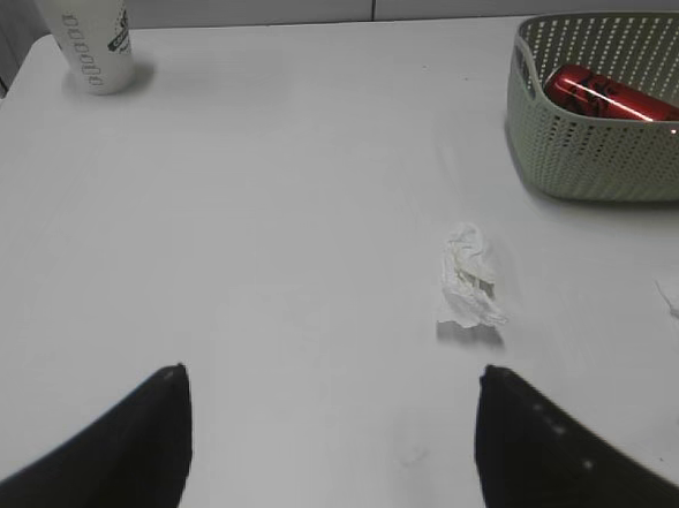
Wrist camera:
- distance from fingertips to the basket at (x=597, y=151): 40.8cm.
